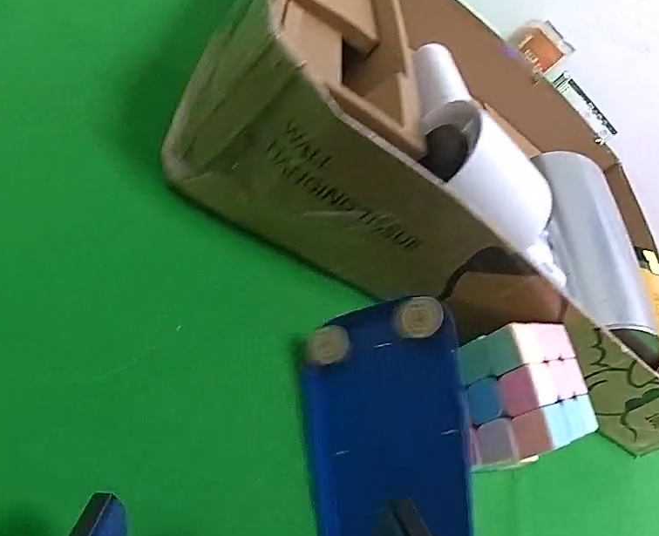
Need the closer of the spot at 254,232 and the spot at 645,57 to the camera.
spot at 254,232
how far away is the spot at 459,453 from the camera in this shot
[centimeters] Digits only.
16.1
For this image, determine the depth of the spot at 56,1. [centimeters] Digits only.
23.9
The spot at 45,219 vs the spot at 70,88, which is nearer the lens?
spot at 45,219
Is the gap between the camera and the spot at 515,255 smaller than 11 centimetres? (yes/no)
No
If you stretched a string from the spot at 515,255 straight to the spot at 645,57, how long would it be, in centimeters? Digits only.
101.2
